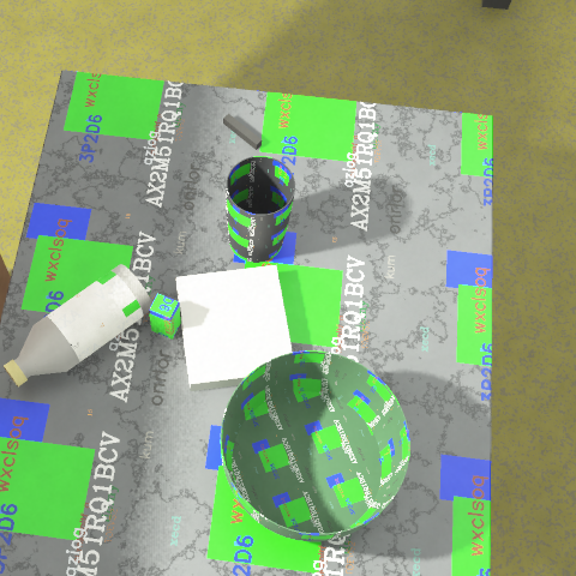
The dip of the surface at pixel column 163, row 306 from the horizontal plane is 0°.
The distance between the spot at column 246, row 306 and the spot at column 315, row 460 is 7.9 inches.
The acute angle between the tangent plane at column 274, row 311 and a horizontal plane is 0°.
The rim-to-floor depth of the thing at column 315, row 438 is 3.7 inches.
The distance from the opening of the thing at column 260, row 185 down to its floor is 5.0 inches.
